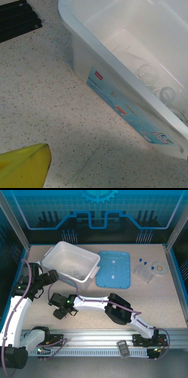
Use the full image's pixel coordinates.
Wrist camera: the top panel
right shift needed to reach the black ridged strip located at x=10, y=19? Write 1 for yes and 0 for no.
0
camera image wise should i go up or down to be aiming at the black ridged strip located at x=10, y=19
Up.
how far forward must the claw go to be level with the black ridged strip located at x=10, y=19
Approximately 27.2 centimetres.
